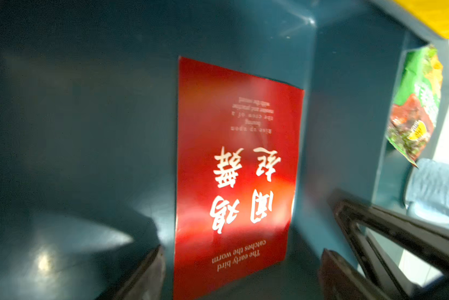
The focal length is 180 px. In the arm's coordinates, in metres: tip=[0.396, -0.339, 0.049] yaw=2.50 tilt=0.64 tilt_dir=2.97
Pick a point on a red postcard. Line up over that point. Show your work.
Red postcard: at (239, 111)
Where the gripper would land: (218, 232)
Offset right in the picture ≈ 0.016 m
Offset up in the picture ≈ 0.073 m
Picture right, in the arm's axes = (cos(yaw), sin(yaw)) = (cos(2.50), sin(2.50)) = (-0.801, 0.598)
Picture up, in the arm's axes = (-sin(yaw), cos(yaw)) = (-0.598, -0.801)
Move = offset right · picture right + offset up · picture up = 0.016 · (-0.801, 0.598) + 0.073 · (-0.598, -0.801) = (-0.056, -0.049) m
Goal = tip + move = (0.396, -0.339) + (-0.056, -0.049) = (0.340, -0.388) m
Length of the move = √((-0.056)² + (-0.049)²) = 0.074 m
Already lined up (within 0.02 m)? 0.074 ≥ 0.02, so no
